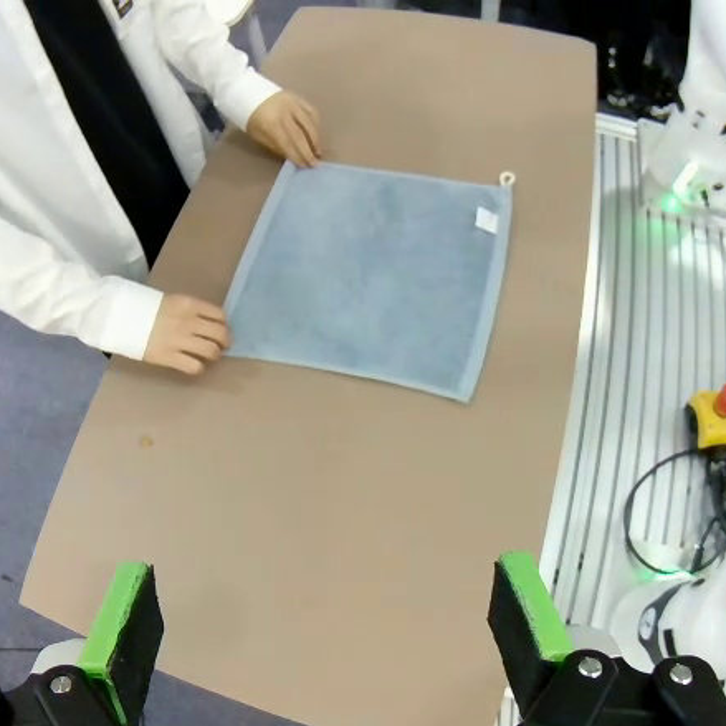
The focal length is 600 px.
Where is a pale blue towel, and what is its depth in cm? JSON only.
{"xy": [369, 277], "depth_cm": 78.3}
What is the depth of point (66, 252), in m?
0.741
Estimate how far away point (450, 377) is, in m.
0.717
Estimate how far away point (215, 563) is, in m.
0.676
